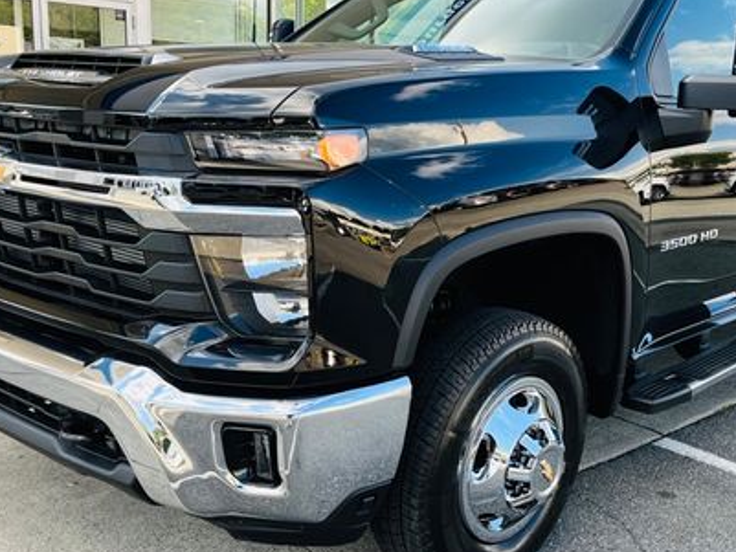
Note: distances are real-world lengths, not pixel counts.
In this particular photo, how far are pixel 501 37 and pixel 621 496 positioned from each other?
1.78 metres

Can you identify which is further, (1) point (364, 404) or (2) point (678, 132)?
(2) point (678, 132)

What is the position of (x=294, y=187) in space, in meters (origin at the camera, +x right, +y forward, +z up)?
(-0.17, 2.11, 0.20)

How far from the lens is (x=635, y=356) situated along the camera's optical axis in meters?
3.15

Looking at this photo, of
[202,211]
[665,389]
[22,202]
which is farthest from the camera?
[665,389]

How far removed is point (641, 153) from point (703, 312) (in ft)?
3.16

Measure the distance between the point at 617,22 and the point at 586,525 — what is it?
1786mm

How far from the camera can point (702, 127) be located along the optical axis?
3.09 metres

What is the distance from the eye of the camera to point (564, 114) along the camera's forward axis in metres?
2.68

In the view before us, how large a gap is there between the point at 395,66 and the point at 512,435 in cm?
112

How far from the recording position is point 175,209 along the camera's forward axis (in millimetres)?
2143

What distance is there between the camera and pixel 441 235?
2.31 metres

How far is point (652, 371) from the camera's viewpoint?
11.7ft

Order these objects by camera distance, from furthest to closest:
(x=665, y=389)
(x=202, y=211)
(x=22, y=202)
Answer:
(x=665, y=389) → (x=22, y=202) → (x=202, y=211)

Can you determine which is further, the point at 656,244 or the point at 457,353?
the point at 656,244

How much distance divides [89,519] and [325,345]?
1487mm

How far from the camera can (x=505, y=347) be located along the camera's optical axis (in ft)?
8.28

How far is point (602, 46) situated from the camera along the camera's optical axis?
9.95ft

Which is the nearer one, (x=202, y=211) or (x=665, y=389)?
(x=202, y=211)

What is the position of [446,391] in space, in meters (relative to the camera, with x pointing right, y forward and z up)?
(0.21, 2.42, -0.31)

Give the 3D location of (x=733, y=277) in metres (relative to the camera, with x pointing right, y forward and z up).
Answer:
(1.51, 3.63, -0.01)

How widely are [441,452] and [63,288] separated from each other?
3.67 ft

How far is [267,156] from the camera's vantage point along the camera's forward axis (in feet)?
6.98
